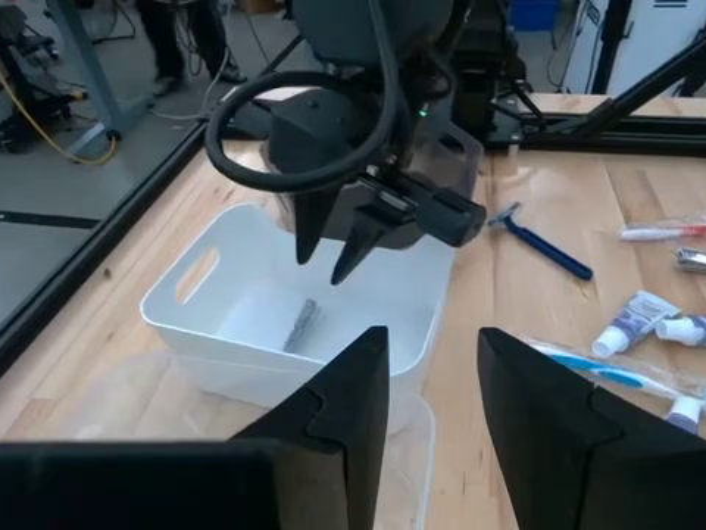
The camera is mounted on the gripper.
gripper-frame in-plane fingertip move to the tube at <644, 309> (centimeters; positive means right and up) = [+20.0, -11.1]
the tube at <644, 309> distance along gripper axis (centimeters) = 26.5
